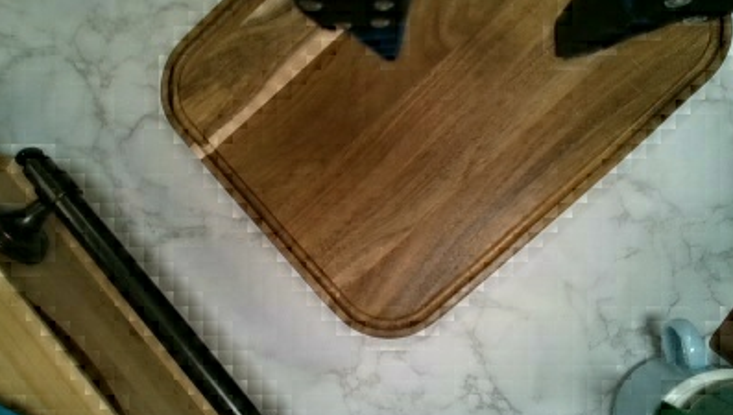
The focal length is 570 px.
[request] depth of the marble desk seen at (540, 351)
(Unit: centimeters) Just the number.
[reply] 45.0
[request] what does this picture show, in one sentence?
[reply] A gripper's view of a brown wooden board on a white marble-patterned surface, with a dark bar on a wooden piece at one side and a blue item with a handle in the corner.
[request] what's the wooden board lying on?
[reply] a white marble-look surface
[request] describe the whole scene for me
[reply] A wooden board with rounded corners and a groove around its edge lies on a white surface with grey marble-like veins. Two black gripper fingers reach in from the top. There's a dark bar fixed to something wooden at lower left, and part of a light blue item with a loop handle at lower right.
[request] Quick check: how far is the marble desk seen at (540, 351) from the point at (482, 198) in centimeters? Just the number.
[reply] 12.8
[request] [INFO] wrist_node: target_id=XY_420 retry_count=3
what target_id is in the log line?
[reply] XY_420
